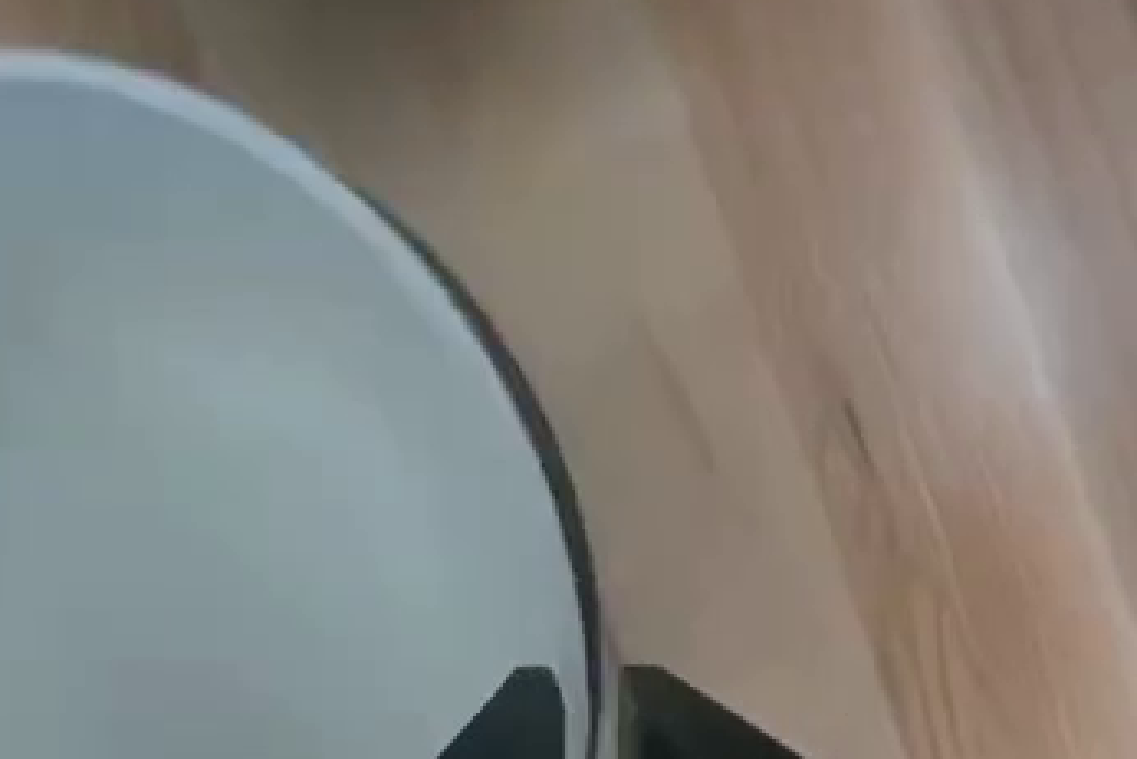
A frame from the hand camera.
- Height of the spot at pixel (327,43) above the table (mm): 0
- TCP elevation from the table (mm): 96
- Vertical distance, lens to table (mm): 204
